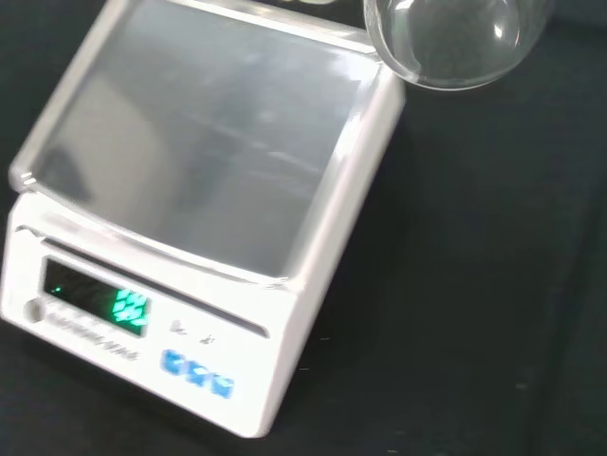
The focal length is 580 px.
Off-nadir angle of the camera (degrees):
22
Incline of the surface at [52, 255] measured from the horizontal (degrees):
29
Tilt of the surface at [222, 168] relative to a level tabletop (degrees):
1
